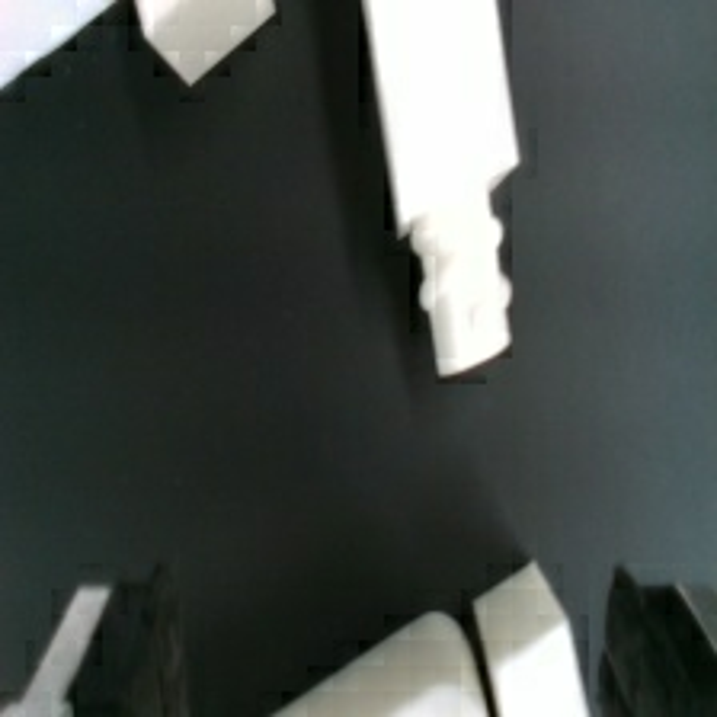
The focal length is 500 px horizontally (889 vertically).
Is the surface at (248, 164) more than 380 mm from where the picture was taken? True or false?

false

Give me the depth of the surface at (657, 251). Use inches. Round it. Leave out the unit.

6

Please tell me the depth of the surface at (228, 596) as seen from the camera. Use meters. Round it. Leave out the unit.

0.17

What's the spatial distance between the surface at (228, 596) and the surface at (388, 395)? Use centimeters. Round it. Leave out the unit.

6

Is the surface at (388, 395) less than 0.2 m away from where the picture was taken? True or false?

true

